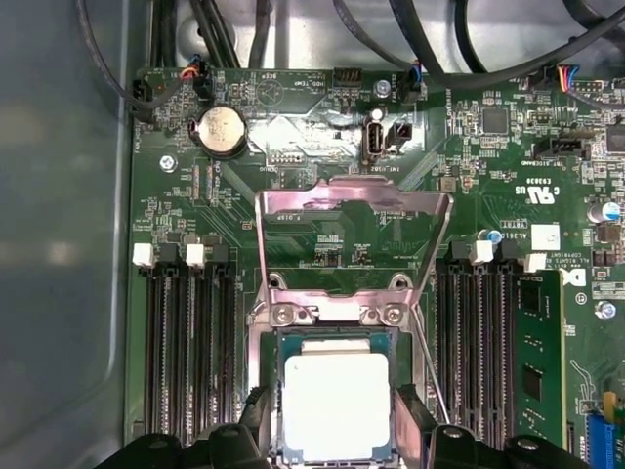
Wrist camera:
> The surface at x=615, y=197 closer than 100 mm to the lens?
No
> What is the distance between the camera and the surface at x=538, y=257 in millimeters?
151 mm
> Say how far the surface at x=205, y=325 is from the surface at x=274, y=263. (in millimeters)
39 mm
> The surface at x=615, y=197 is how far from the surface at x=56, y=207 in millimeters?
227 mm
